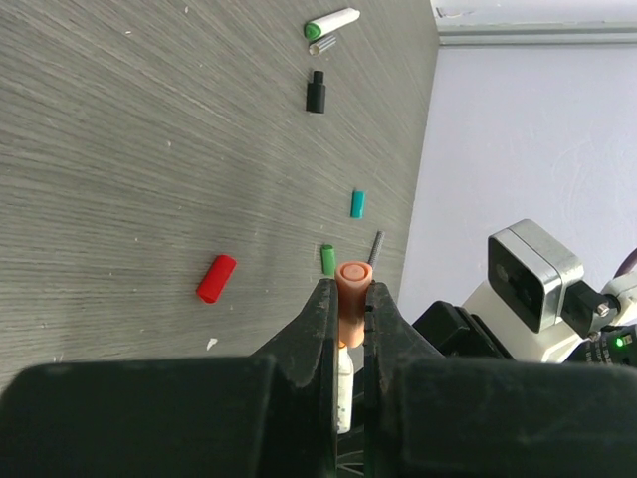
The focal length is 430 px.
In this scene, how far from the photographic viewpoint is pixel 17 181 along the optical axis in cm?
16.9

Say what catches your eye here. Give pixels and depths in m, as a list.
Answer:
- salmon pink cap (355, 272): 0.134 m

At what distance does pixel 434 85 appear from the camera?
0.80m

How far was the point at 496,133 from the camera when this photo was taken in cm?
74.6

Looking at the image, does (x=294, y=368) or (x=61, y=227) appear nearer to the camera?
(x=294, y=368)

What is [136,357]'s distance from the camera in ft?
0.77

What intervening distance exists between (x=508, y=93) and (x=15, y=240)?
0.78 meters

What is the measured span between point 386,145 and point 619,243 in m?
0.42

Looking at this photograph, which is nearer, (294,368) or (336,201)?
(294,368)

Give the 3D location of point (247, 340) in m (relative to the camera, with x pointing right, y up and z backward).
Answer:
(-0.052, -0.076, -0.327)

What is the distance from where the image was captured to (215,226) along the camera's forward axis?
276mm

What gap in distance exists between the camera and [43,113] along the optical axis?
0.572ft

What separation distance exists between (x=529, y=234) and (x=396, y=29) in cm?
43.6

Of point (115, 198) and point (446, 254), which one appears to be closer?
point (115, 198)

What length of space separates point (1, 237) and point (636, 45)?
2.923ft

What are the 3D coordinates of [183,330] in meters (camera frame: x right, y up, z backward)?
(-0.079, -0.054, -0.263)

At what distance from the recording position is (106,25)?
192 mm

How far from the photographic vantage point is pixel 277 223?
0.34 m
